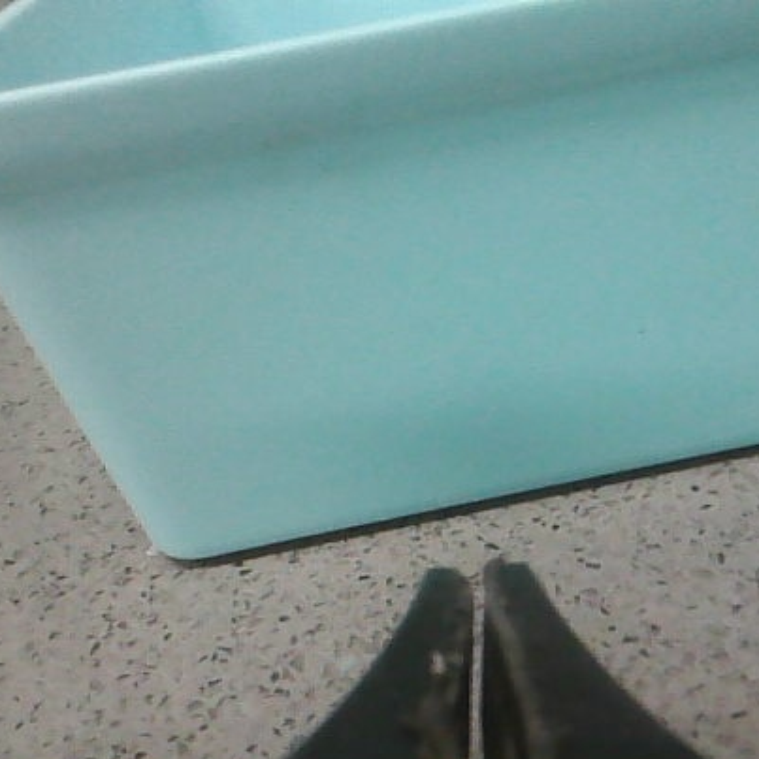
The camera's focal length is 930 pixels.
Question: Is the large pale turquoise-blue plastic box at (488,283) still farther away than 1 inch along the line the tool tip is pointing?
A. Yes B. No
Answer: A

